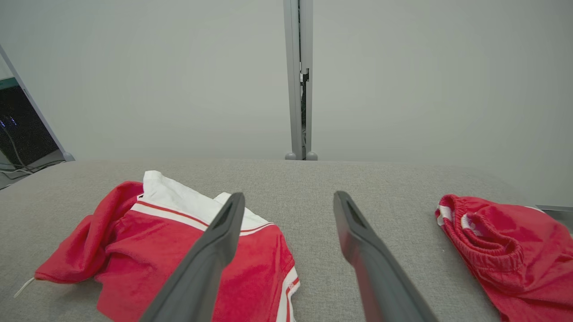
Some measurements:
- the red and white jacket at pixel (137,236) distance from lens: 21.6 centimetres.
